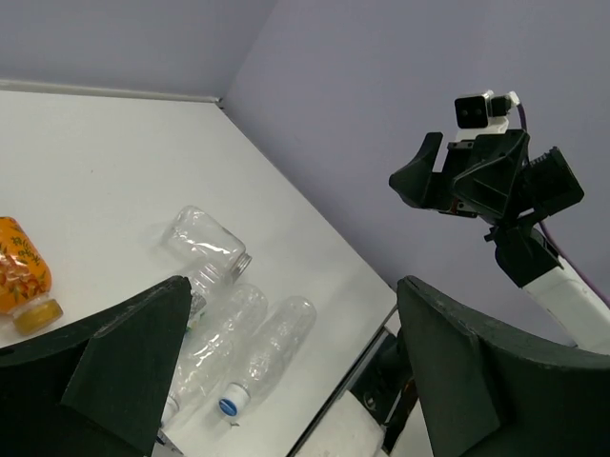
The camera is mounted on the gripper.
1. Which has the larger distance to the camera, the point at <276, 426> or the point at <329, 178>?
the point at <329, 178>
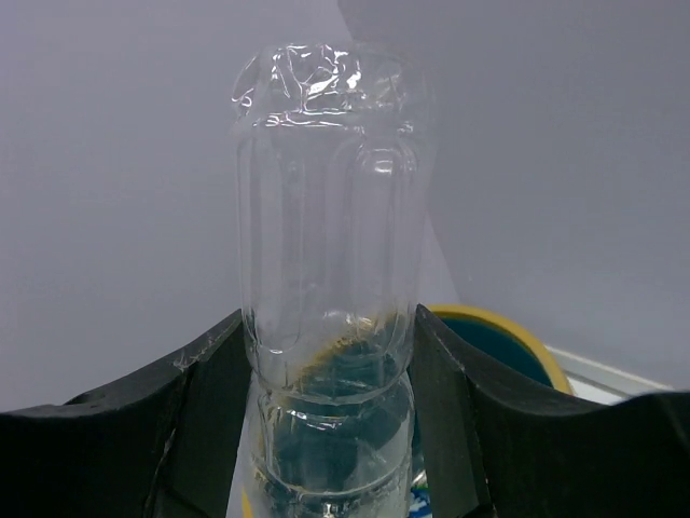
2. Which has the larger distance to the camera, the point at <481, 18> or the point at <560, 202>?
the point at <560, 202>
